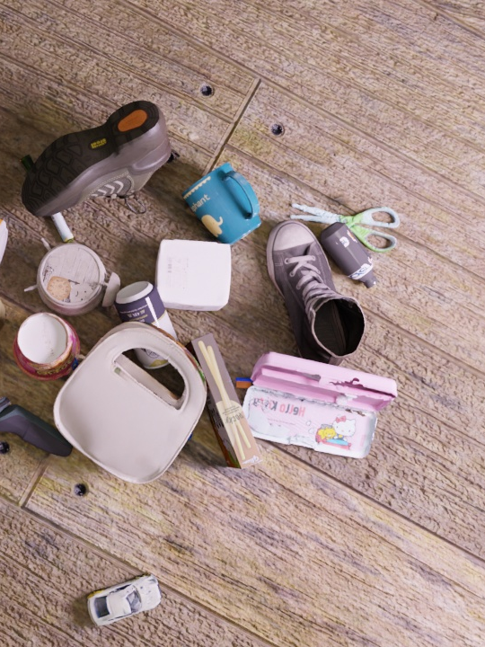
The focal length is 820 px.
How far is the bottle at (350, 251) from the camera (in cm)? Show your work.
Edges: (326, 227), (375, 284)
Real span parallel to the image plane ≈ 11.3 cm
Span in pixels = √((375 - 326)² + (284 - 227)²) = 75 px
Depth = focal length × real span / span in pixels = 820 × 11.3 / 75 = 123.5 cm
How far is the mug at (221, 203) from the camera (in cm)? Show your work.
Edges: (205, 175), (249, 233)
Real span parallel to the image plane ≈ 10.6 cm
Span in pixels = √((249 - 205)² + (233 - 175)²) = 73 px
Depth = focal length × real span / span in pixels = 820 × 10.6 / 73 = 119.1 cm
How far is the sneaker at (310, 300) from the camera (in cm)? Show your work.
Edges: (288, 220), (341, 361)
Real span parallel to the image plane ≈ 21.9 cm
Span in pixels = √((341 - 288)² + (361 - 220)²) = 151 px
Depth = focal length × real span / span in pixels = 820 × 21.9 / 151 = 118.9 cm
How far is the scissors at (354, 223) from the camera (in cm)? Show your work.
Edges: (291, 218), (400, 223)
Real span parallel to the image plane ≈ 16.7 cm
Span in pixels = √((400 - 291)² + (223 - 218)²) = 109 px
Depth = focal length × real span / span in pixels = 820 × 16.7 / 109 = 125.6 cm
